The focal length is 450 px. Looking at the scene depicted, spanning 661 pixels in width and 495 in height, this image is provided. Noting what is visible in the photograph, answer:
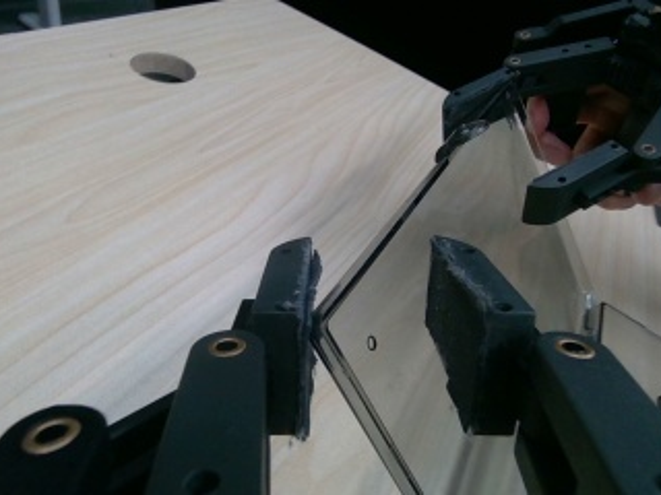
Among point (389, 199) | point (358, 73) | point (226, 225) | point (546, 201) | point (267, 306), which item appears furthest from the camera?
point (358, 73)

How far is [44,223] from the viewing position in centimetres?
22.5

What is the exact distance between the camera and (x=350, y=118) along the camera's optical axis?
0.393 m

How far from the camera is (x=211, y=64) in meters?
0.388

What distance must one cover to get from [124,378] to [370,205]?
0.192 metres

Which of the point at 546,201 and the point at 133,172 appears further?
the point at 133,172

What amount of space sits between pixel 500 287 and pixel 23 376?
0.182 m

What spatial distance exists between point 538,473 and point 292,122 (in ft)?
1.079

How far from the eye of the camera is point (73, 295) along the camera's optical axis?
20.3cm

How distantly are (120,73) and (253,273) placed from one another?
0.211 meters

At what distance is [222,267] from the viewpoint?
0.239 metres

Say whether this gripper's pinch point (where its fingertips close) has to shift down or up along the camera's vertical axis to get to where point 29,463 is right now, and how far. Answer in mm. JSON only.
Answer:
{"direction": "down", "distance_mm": 16}

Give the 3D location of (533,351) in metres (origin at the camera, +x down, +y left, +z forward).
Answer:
(0.016, -0.031, 0.069)

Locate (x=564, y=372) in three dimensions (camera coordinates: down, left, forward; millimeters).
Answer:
(18, -33, 62)

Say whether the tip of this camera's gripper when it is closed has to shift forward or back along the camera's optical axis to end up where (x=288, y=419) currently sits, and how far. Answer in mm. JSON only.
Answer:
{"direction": "back", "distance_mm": 37}

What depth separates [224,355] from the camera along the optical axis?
66 mm

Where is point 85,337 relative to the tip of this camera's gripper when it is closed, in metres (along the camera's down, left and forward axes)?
(0.031, 0.115, 0.078)

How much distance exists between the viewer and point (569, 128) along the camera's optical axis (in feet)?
0.791

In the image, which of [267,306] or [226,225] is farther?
[226,225]

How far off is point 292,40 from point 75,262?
35.4 cm

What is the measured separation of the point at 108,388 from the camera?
0.179 metres

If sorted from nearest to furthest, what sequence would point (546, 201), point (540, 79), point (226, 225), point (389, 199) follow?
point (546, 201) < point (540, 79) < point (226, 225) < point (389, 199)

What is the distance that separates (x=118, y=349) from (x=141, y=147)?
147mm

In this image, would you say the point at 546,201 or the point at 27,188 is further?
the point at 27,188

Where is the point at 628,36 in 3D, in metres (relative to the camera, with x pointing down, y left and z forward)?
(-0.096, -0.136, 0.201)

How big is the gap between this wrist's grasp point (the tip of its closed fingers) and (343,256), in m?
0.158

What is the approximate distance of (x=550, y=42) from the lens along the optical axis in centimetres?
22.4
